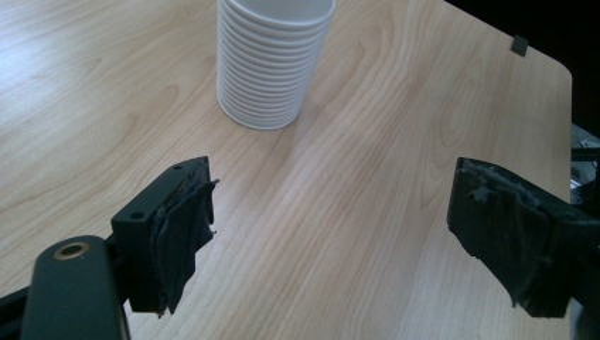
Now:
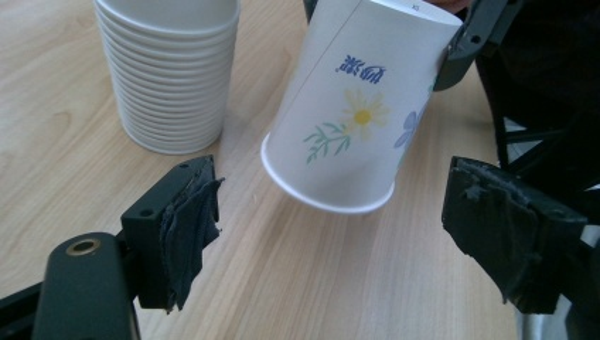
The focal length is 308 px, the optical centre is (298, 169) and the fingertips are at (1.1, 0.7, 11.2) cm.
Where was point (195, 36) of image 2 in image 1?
[296, 27]
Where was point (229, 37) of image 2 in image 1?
[323, 30]
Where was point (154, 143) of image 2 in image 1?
[243, 118]
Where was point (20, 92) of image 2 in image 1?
[142, 67]
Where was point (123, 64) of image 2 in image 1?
[232, 46]
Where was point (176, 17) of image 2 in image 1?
[283, 10]
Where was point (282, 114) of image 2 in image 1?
[353, 103]
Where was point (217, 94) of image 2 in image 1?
[302, 79]
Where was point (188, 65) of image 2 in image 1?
[286, 52]
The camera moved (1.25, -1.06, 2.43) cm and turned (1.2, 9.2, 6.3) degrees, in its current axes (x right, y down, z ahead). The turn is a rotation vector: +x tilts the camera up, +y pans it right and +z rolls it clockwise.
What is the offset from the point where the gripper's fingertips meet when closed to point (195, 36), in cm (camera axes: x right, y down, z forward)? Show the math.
In image 1: (296, 27)
Lens distortion: small
Corrected for the turn = (296, 27) rotated by (-1.2, -9.2, -6.3) degrees = (231, 36)
Parallax in x = 231 - 195 = 36 px
Pixels from centre = 231 - 298 = -67 px
Depth = (focal length × move right - pixels from centre × move ahead) / parallax = (308 × 1.25 - (-67) × 2.43) / 36 = (385 - (-162.81)) / 36 = 547.81 / 36 = 15.2 cm
Right of the camera = (x - centre x) × depth / focal length = (195 - 298) × 15.2 / 308 = -5.1 cm
Down from the camera = (y - centre y) × depth / focal length = (36 - 169) × 15.2 / 308 = -6.6 cm
Offset = (right, down, depth) - fingertips = (-5.1, -6.6, 15.2) - (1.1, 0.7, 11.2) = (-6.2, -7.3, 4.0) cm
Would closing now pinch that exact spot? no
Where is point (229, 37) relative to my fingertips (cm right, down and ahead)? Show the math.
In image 1: (323, 30)
Lens distortion: small
Corrected for the turn = (323, 30) rotated by (-1.2, -9.2, -6.3) degrees = (259, 38)
Parallax in x = 259 - 229 = 30 px
Pixels from centre = 259 - 298 = -39 px
Depth = (focal length × move right - pixels from centre × move ahead) / parallax = (308 × 1.25 - (-39) × 2.43) / 30 = (385 - (-94.77)) / 30 = 479.77 / 30 = 16.0 cm
Right of the camera = (x - centre x) × depth / focal length = (229 - 298) × 16.0 / 308 = -3.6 cm
Down from the camera = (y - centre y) × depth / focal length = (37 - 169) × 16.0 / 308 = -6.9 cm
Offset = (right, down, depth) - fingertips = (-3.6, -6.9, 16.0) - (1.1, 0.7, 11.2) = (-4.7, -7.6, 4.8) cm
Would closing now pinch that exact spot? no
